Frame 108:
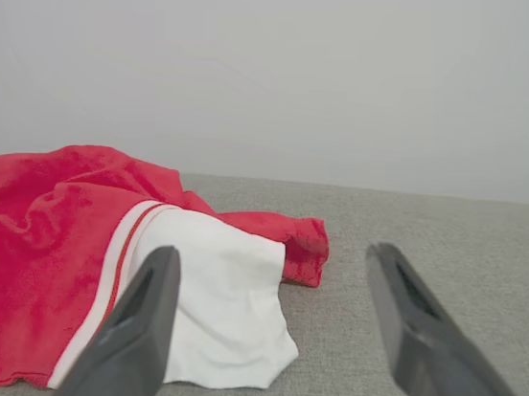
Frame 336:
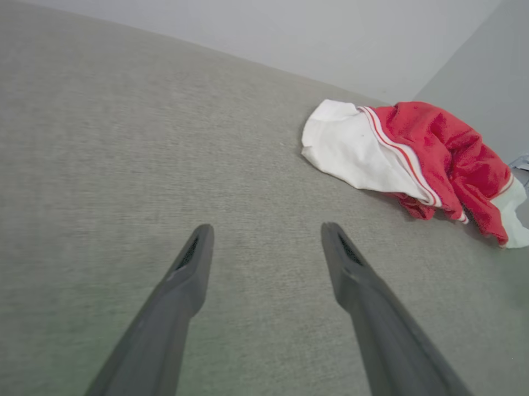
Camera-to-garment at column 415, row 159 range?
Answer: 263 mm
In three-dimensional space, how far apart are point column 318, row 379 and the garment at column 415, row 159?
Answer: 212 mm
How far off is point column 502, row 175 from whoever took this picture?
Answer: 302 mm
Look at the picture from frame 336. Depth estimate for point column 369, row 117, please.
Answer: 312 mm
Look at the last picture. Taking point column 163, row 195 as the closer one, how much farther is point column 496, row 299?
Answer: 78 mm
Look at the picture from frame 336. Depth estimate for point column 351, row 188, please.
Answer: 253 mm
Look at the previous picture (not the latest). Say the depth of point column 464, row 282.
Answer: 333 mm
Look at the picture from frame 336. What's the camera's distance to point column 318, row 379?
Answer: 160 mm
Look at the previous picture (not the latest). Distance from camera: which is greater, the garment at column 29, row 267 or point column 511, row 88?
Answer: point column 511, row 88
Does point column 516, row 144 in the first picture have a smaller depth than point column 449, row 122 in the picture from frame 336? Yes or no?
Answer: no
